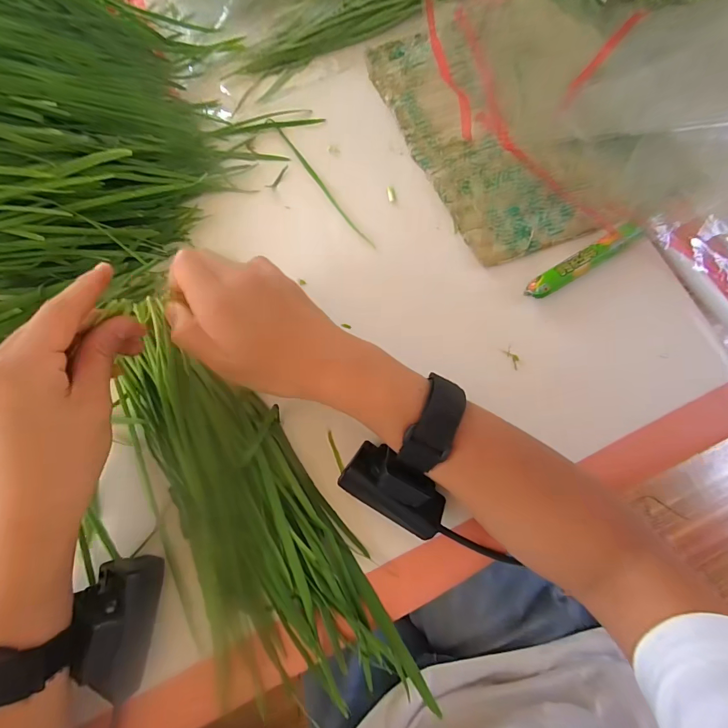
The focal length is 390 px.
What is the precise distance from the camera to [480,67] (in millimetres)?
382

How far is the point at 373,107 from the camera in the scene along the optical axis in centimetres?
38.4

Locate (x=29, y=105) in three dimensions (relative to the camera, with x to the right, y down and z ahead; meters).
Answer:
(-0.236, -0.183, 0.274)

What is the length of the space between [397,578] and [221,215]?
32.6 centimetres

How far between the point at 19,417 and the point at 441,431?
21.0 cm

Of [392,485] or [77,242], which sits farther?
[77,242]

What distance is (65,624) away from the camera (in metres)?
0.205

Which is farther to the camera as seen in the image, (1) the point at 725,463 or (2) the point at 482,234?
(1) the point at 725,463

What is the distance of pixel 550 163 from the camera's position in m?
0.358

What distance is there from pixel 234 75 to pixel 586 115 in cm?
35.0

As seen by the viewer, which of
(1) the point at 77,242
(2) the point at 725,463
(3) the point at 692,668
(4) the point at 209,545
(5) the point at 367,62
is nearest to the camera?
(3) the point at 692,668

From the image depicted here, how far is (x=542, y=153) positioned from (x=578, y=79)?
94mm

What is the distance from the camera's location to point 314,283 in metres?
0.328

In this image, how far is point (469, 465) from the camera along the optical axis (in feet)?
0.737

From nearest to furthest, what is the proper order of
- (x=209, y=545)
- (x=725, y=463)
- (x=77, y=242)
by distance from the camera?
(x=209, y=545)
(x=77, y=242)
(x=725, y=463)

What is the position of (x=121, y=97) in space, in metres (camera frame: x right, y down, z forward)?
(-0.209, -0.229, 0.334)

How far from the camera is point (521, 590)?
351mm

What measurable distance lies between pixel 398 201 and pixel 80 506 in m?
0.324

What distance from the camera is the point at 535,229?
0.341 metres

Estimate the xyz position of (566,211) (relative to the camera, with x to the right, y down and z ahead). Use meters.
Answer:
(0.179, -0.135, 0.343)

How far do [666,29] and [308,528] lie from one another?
2.013 ft

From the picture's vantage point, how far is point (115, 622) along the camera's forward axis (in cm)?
21.5
